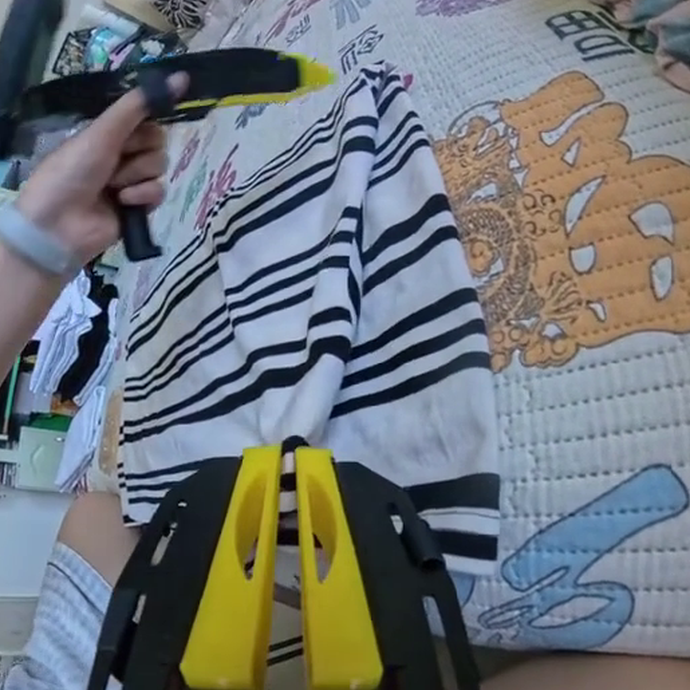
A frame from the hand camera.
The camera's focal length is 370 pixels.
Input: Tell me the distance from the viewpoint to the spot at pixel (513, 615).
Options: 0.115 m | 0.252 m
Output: 0.115 m
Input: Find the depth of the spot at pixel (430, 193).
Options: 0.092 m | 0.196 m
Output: 0.196 m
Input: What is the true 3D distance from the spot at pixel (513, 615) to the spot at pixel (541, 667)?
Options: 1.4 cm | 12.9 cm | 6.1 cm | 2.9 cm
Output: 2.9 cm
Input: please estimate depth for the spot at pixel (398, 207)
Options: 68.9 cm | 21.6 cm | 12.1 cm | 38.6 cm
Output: 21.6 cm
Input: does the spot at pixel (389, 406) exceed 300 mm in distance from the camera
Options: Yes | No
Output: No
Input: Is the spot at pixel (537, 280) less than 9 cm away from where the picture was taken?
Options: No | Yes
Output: No
